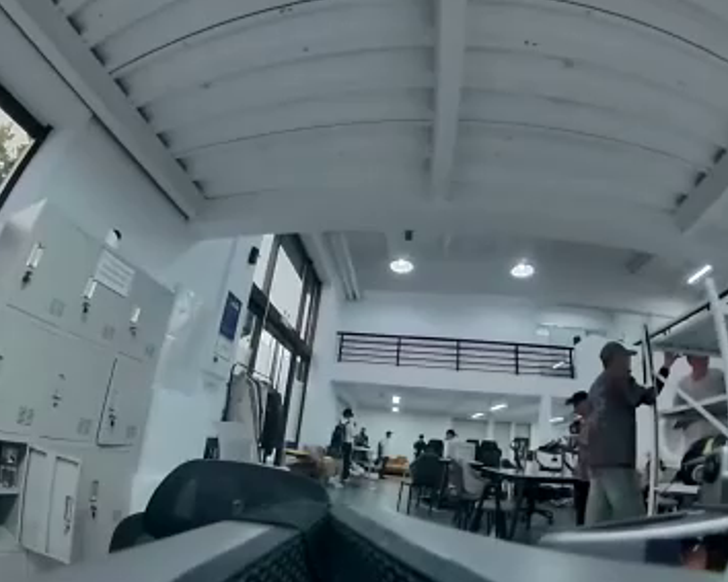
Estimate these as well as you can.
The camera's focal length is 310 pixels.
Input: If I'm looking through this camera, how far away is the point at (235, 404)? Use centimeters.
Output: 288.0 centimeters
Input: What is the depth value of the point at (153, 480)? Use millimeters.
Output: 1267 millimeters
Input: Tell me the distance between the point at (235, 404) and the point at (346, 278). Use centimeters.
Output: 372.1 centimeters
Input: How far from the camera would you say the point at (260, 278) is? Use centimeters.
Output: 434.7 centimeters
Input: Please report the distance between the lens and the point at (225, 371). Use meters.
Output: 2.839 meters
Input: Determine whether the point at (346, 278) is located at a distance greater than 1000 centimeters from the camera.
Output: no
